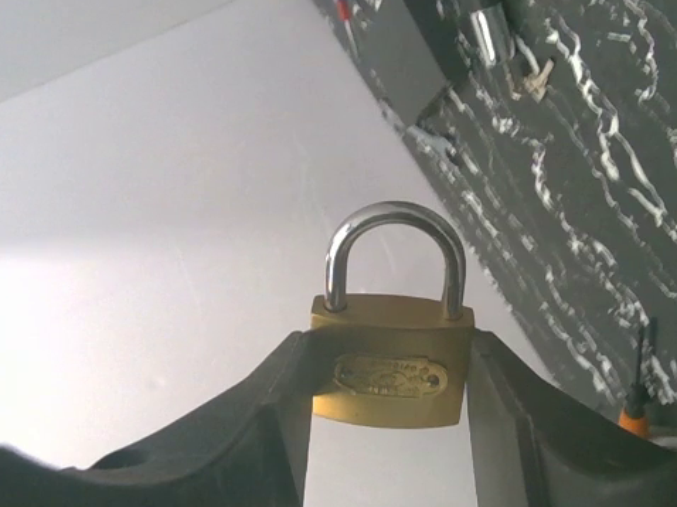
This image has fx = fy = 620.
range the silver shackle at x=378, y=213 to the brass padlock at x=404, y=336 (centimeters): 3
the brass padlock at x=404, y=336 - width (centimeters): 4
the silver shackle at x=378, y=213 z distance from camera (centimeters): 13
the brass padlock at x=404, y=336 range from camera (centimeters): 14
